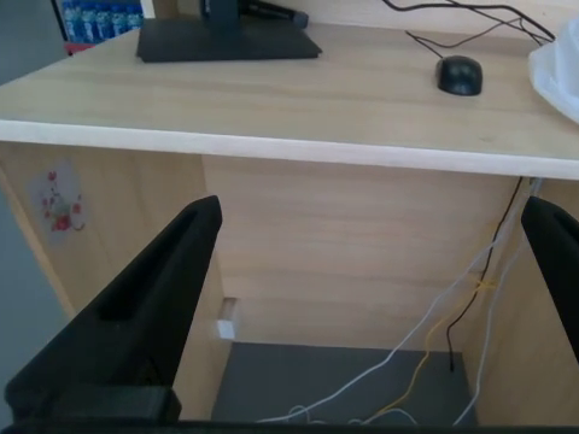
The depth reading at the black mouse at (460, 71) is 43.8 centimetres.
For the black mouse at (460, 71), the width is 5.1 centimetres.
